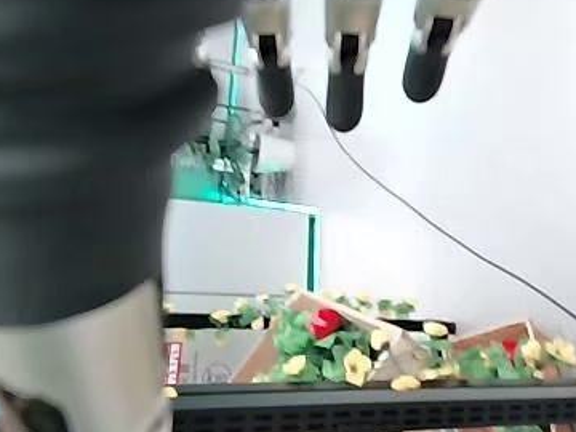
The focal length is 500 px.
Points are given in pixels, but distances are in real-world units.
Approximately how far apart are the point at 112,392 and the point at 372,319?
0.725m

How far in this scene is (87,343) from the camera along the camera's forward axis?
3.14 inches

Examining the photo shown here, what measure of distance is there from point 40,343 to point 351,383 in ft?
1.977

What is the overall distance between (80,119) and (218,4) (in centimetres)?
2.3

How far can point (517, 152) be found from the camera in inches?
42.93

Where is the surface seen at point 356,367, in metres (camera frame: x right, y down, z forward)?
(0.087, 0.193, 0.641)

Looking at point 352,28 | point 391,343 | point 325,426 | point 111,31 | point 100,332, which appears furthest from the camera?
point 391,343

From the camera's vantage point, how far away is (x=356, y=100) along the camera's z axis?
199mm

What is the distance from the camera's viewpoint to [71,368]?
3.20 inches

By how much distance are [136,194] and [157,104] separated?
0.013 m

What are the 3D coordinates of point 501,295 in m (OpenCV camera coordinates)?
(0.452, 0.169, 1.082)

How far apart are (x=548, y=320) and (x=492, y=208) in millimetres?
279

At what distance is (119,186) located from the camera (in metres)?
0.067

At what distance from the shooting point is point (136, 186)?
69 millimetres

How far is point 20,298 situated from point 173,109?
3.5 centimetres

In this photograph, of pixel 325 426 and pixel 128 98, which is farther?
pixel 325 426

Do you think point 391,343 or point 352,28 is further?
point 391,343

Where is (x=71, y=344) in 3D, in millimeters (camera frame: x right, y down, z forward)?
(-34, 20, 79)

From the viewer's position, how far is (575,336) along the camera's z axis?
0.909m

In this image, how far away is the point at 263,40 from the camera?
160 millimetres

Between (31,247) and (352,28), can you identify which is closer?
(31,247)

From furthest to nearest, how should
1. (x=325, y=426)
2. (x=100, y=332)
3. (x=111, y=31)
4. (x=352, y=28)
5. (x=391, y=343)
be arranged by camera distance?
(x=391, y=343)
(x=325, y=426)
(x=352, y=28)
(x=100, y=332)
(x=111, y=31)

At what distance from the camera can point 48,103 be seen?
0.186 ft
